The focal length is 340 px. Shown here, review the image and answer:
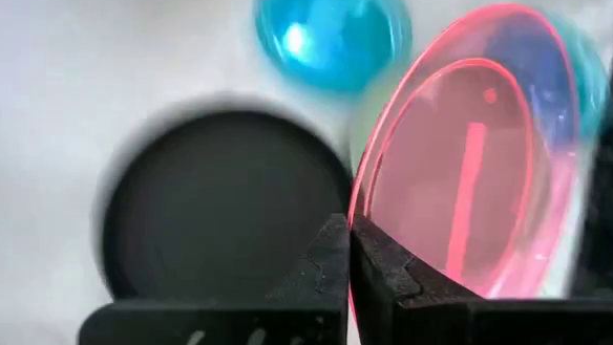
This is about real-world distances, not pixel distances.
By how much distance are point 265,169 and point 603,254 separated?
0.356 meters

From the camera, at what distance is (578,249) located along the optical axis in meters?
0.333

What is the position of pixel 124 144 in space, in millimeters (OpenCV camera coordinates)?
(-142, -22, 270)

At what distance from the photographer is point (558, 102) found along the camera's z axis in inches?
6.53

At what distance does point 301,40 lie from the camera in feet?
1.054

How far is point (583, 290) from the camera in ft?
1.059

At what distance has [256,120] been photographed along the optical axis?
279 millimetres

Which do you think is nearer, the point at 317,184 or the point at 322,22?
the point at 317,184

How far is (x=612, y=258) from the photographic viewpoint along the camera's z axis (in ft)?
1.105

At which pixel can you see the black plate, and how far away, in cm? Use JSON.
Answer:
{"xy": [226, 206], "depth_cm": 26.6}

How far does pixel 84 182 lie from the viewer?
25.8 centimetres

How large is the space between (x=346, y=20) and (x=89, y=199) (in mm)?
275

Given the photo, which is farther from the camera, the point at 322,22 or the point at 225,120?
the point at 322,22

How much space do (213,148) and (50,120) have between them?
0.402ft

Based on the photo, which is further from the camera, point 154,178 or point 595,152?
point 595,152

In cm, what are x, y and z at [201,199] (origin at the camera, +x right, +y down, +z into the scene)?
(-8.1, 2.1, 26.3)

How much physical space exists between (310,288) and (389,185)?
8.2 cm

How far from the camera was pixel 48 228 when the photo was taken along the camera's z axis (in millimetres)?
246
